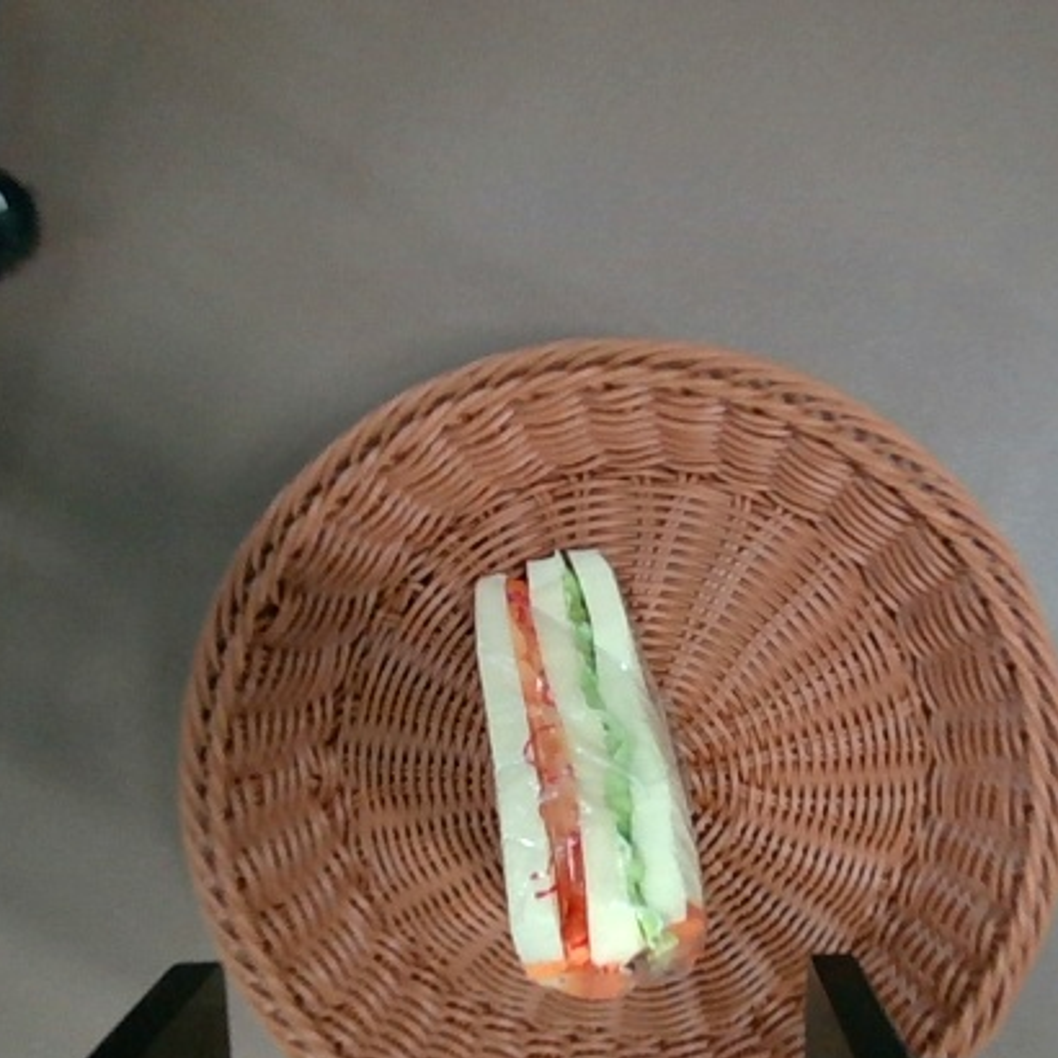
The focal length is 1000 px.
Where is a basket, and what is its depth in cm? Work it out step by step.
Pixel: (907, 672)
Edge pixels: (272, 1029), (973, 509)
Size in the image = sqrt((973 - 272)**2 + (1029 - 509)**2) = 873 px
True size ~ 28.8 cm
Distance from the camera = focal length * true size / size in the image = 1000 * 28.8 / 873 = 33.0 cm
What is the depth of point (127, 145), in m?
0.35
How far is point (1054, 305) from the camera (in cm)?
35.2
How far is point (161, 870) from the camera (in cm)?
39.1
